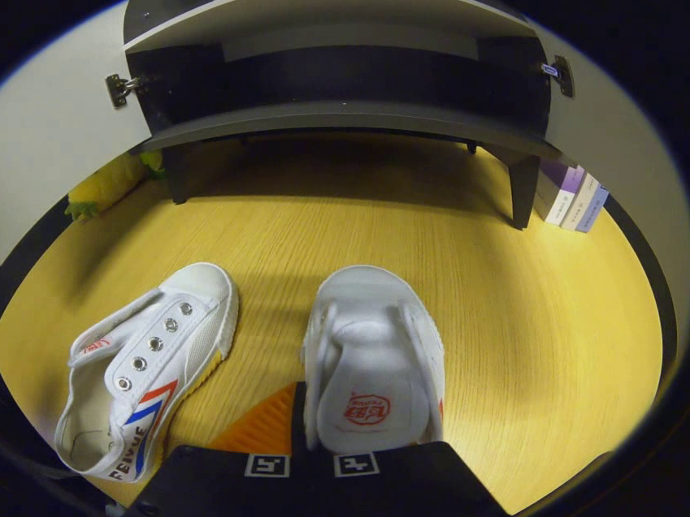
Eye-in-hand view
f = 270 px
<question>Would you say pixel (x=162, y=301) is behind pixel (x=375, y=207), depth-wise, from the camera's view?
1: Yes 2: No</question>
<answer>2</answer>
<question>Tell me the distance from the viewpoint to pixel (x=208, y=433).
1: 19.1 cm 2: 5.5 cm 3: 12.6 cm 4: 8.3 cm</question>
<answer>3</answer>
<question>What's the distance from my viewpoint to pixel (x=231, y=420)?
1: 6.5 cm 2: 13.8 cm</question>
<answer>2</answer>
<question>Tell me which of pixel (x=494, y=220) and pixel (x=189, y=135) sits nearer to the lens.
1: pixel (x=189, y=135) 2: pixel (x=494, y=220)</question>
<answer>1</answer>
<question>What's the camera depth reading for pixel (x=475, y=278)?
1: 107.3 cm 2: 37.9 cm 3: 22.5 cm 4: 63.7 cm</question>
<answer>3</answer>
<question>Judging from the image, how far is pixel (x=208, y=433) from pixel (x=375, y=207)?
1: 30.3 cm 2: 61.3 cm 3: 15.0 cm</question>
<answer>1</answer>
